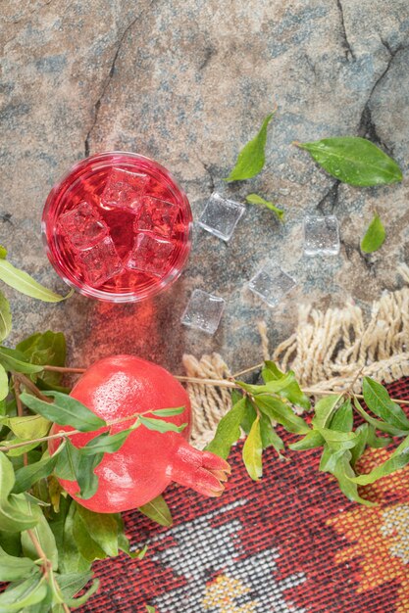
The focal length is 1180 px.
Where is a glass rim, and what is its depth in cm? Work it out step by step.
Position in the image: (96, 291)
Endpoints: (69, 169), (155, 295)
Apparent size = √((155 − 69)² + (295 − 169)²) = 153 px
Physical size ≈ 8.9 cm
Distance = focal length × physical size / apparent size = 1180 × 8.9 / 153 = 68.6 cm
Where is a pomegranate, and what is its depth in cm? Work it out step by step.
Position in the image: (143, 444)
Endpoints: (100, 359), (165, 487)
Apparent size = √((165 − 100)² + (487 − 359)²) = 144 px
Physical size ≈ 7.3 cm
Distance = focal length × physical size / apparent size = 1180 × 7.3 / 144 = 59.8 cm
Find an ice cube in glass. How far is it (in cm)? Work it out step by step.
Position in the image: (82, 226)
Endpoints: (58, 220), (107, 233)
Apparent size = √((107 − 58)² + (233 − 220)²) = 51 px
Physical size ≈ 2.9 cm
Distance = focal length × physical size / apparent size = 1180 × 2.9 / 51 = 67.1 cm
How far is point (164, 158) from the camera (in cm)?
71.4
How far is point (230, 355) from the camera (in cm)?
71.9
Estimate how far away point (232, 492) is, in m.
0.718
